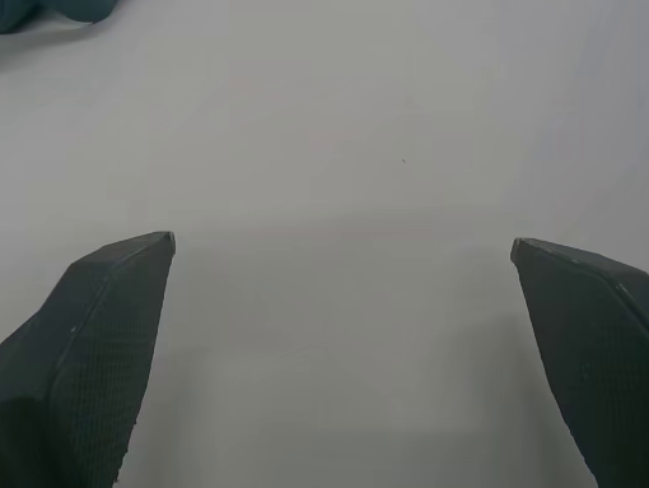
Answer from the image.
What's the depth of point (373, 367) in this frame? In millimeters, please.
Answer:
Looks like 102 millimeters.
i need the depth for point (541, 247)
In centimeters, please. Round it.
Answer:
Around 9 centimeters.
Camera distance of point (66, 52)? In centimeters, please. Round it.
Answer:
18 centimeters or so.
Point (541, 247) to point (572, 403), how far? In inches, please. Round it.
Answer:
My estimate is 1 inch.
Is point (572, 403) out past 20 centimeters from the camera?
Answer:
No
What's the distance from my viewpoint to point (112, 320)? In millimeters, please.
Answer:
Roughly 70 millimeters.
